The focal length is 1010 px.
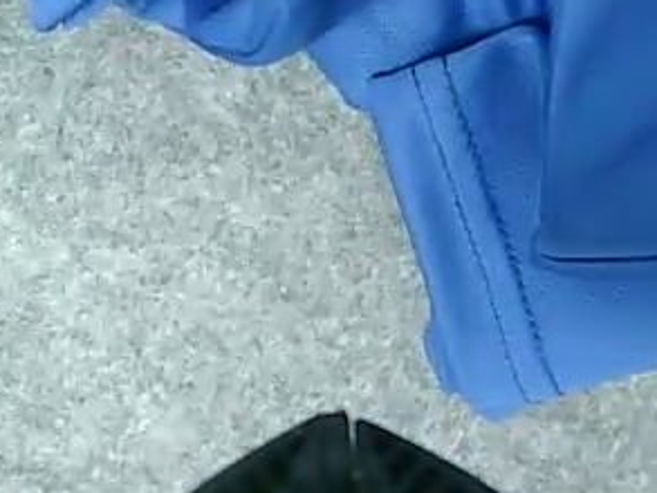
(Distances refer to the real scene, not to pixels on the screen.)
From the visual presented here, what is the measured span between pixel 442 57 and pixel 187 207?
6.9 cm

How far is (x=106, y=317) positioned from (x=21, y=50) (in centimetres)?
6.1

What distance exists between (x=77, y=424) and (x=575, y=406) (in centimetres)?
11.6

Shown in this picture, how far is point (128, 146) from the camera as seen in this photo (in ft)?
0.742

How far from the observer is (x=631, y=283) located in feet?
0.600

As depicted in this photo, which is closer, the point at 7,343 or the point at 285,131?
the point at 285,131

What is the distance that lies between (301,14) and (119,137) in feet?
0.274

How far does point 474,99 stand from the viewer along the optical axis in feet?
0.624

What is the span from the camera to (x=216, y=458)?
23.9 centimetres

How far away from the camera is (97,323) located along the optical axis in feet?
0.775

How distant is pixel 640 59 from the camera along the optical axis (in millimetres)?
153

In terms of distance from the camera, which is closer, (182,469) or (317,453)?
(317,453)

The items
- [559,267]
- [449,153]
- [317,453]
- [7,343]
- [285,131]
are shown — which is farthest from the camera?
[7,343]

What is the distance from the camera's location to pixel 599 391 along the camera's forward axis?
221 millimetres

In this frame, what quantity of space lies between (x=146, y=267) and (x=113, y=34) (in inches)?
2.01

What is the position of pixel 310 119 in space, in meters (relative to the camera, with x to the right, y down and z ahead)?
(-0.004, -0.027, 0.219)

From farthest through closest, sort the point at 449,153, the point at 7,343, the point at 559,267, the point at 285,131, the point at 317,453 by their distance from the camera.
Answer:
the point at 7,343 > the point at 285,131 > the point at 449,153 > the point at 559,267 > the point at 317,453

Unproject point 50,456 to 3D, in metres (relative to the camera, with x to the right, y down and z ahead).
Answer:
(-0.065, 0.050, 0.245)

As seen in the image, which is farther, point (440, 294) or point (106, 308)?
point (106, 308)

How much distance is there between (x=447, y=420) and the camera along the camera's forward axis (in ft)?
0.748

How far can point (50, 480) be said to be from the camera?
247mm

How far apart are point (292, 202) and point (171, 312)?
0.125ft

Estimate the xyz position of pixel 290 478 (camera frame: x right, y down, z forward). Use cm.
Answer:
(-0.4, 2.7, 11.7)
